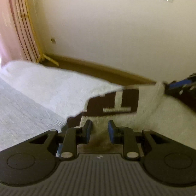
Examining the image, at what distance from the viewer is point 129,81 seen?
4.878 feet

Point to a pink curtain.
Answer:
(20, 30)

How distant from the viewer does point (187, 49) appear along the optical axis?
85.5 centimetres

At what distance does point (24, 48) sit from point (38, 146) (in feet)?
6.03

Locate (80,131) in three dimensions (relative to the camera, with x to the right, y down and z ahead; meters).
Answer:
(-0.017, 0.033, 0.106)

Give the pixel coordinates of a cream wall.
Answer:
(118, 37)

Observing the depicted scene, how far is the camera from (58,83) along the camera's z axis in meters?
0.49

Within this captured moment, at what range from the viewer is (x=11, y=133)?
341 millimetres

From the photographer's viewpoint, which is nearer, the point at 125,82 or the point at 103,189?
the point at 103,189

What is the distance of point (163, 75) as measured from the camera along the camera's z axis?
1279mm

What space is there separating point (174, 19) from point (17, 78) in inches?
57.07

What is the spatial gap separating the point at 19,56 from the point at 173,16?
6.670ft

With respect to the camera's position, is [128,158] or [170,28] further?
[170,28]

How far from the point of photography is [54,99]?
43.3 cm

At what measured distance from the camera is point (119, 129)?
0.348 feet

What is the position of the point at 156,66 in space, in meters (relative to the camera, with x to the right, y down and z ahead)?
(0.739, -0.401, 1.259)

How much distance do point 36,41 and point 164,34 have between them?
1.82 metres

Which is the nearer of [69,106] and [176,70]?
[69,106]

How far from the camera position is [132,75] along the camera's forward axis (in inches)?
59.77

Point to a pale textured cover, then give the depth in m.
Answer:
[35,90], 0.476 m
